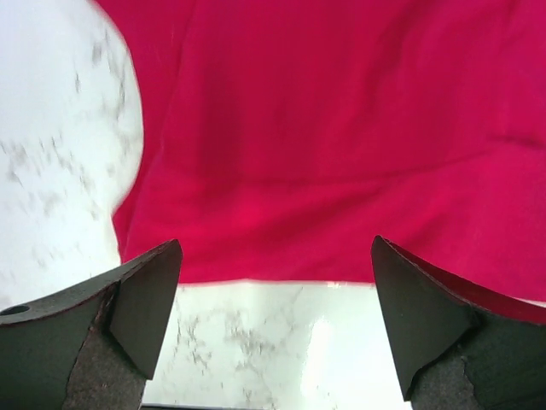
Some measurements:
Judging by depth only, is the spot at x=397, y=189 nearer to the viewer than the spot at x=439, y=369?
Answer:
nope
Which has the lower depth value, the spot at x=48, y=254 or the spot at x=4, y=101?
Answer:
The spot at x=4, y=101, I think.
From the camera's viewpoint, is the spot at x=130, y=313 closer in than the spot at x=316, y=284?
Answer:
yep
